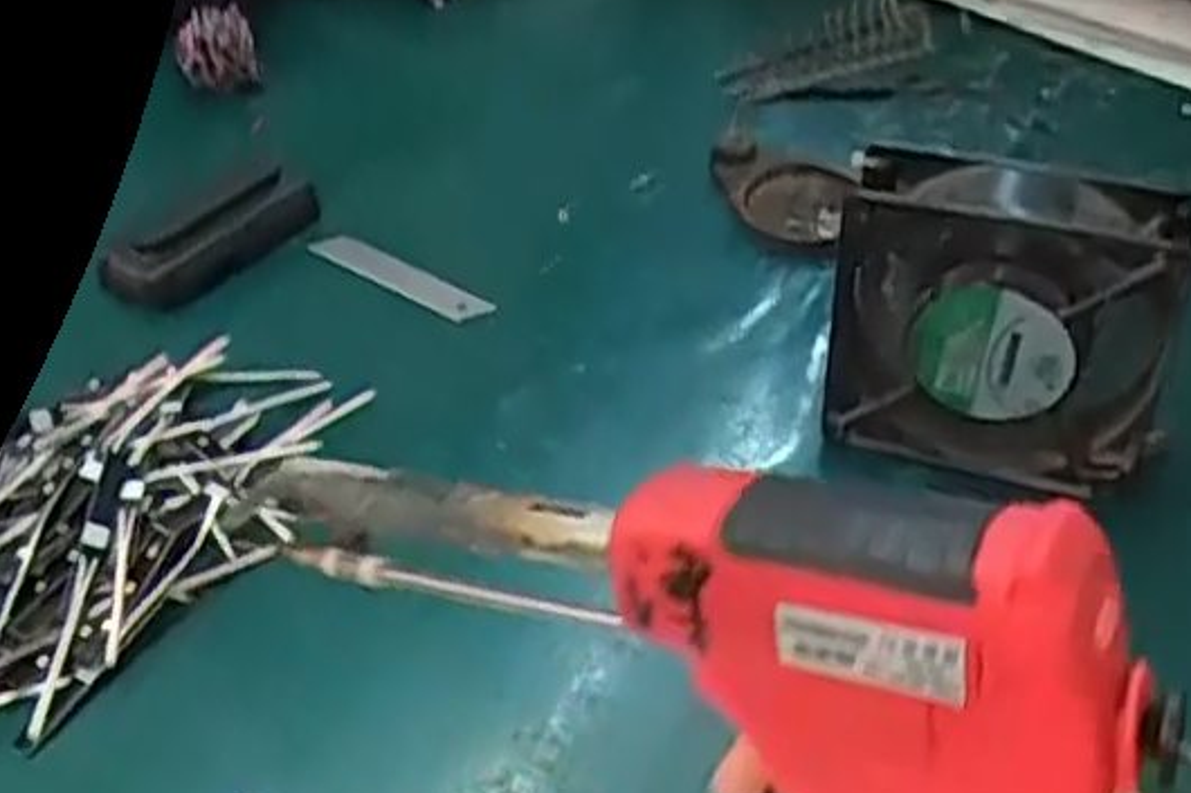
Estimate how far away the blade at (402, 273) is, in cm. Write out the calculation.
Opposite edges: (321, 239), (481, 317)
True span ≈ 8.4 cm
Span in the image = √((481 − 321)² + (317 − 239)²) = 178 px
Focal length ≈ 1380 px
Distance = focal length × true span ÷ span in the image = 1380 × 8.4 ÷ 178 = 65.1 cm
